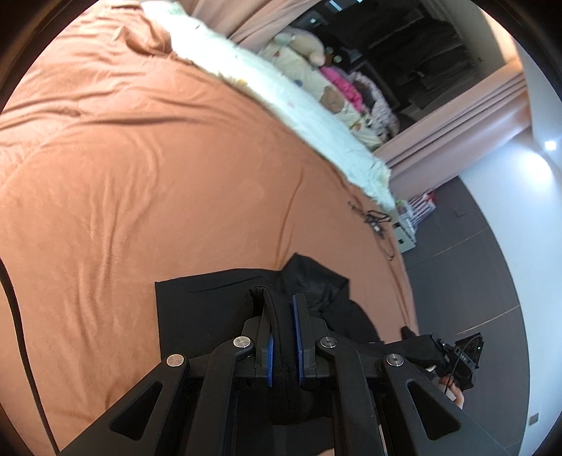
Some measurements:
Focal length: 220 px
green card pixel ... Not found.
